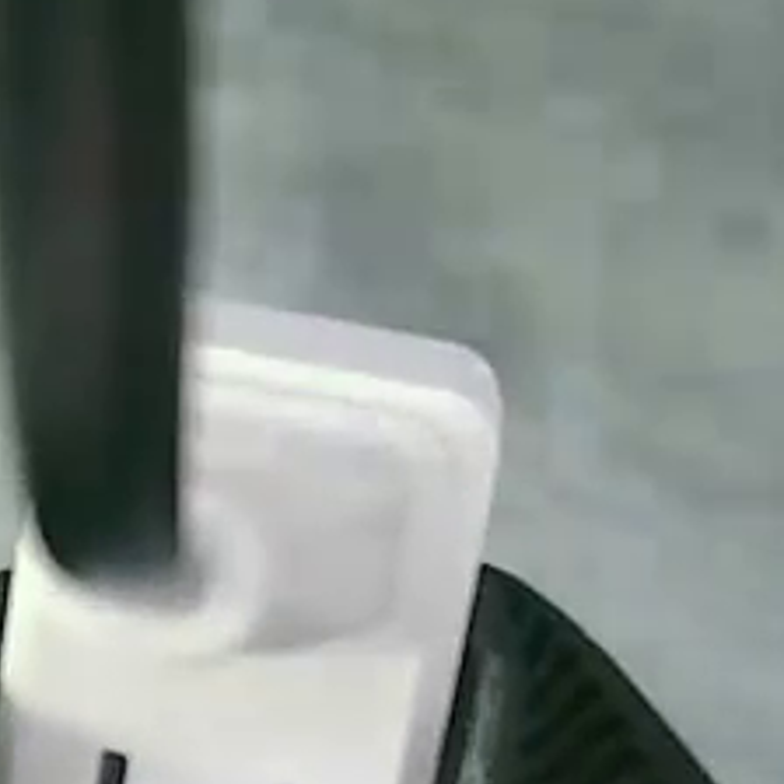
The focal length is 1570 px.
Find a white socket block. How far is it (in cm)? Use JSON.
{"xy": [215, 750], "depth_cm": 11.5}
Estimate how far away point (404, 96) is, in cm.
15.0
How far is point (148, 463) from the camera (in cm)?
11.1
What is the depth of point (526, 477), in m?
0.165
